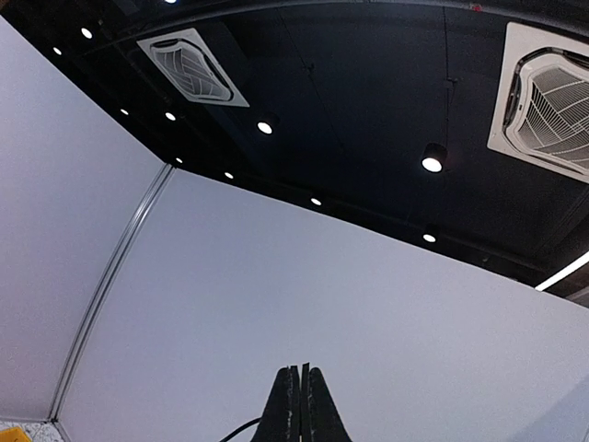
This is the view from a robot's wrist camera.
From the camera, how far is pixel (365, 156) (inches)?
about 142.5 in
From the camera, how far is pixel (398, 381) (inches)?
about 18.6 in
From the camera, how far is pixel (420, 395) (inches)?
about 17.6 in
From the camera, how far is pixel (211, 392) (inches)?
about 22.8 in
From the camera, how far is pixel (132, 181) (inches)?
about 32.3 in
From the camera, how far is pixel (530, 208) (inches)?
about 113.6 in
